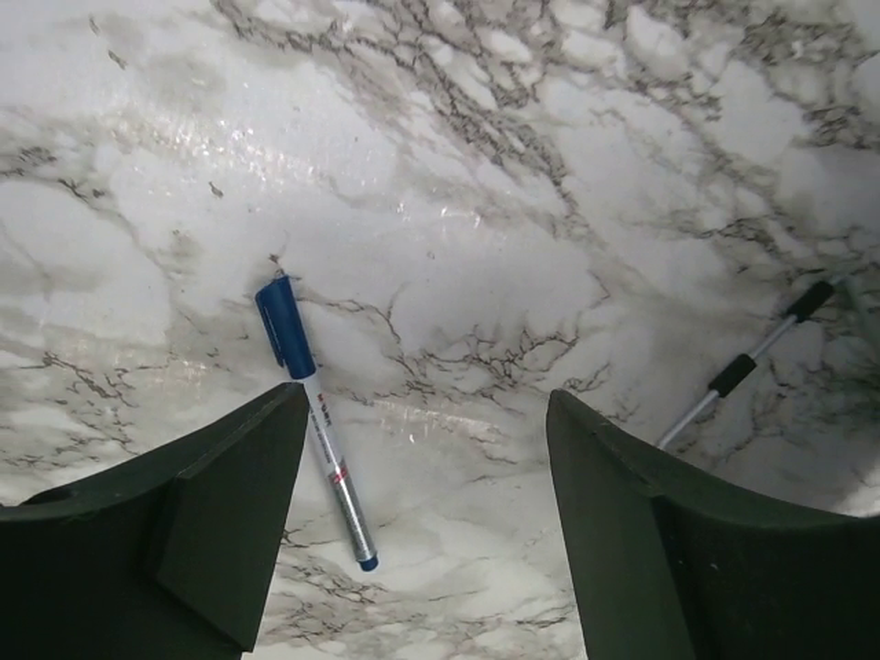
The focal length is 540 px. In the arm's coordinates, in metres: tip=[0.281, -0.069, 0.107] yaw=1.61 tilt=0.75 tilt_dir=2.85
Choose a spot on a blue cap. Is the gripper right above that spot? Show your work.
Blue cap: at (277, 303)
Going straight down, the gripper lands at: (366, 344)
Error right in the image ≈ -0.036 m
Error up in the image ≈ 0.020 m
Image right, in the arm's axes = (cos(yaw), sin(yaw)) = (cos(1.61), sin(1.61)) = (-0.039, 0.999)
Image up, in the arm's axes = (-sin(yaw), cos(yaw)) = (-0.999, -0.039)
Move = error right · image right + error up · image up = -0.036 · (-0.039, 0.999) + 0.020 · (-0.999, -0.039) = (-0.019, -0.037) m
Goal = tip + move = (0.281, -0.069) + (-0.019, -0.037) = (0.262, -0.106) m
Length of the move = √((-0.019)² + (-0.037)²) = 0.042 m
Lined up (within 0.02 m)? 0.042 ≥ 0.02, so no
